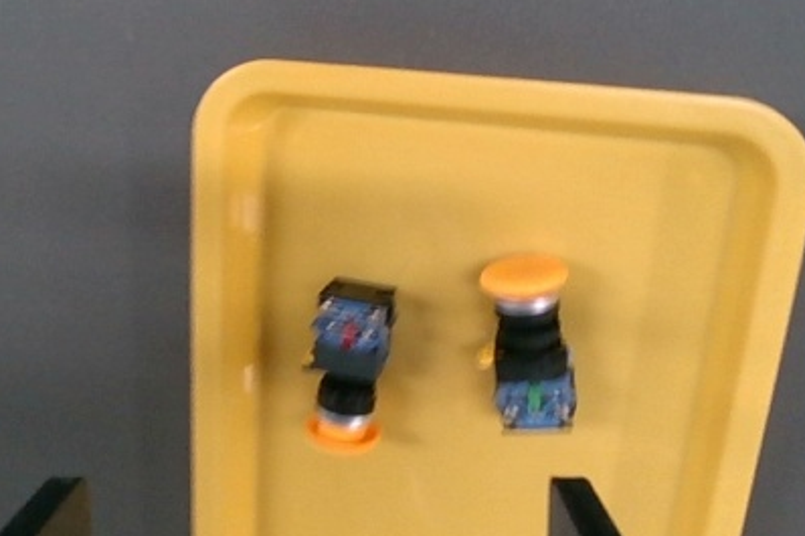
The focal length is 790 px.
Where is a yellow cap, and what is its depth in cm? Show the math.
Pixel: (526, 276)
Endpoints: (480, 278), (565, 278)
Size in the image = 565 − 480 = 85 px
Physical size ≈ 3.7 cm
Distance = focal length × physical size / size in the image = 790 × 3.7 / 85 = 34.4 cm
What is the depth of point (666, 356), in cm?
36.6
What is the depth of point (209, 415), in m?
0.40
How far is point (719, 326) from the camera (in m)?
0.35
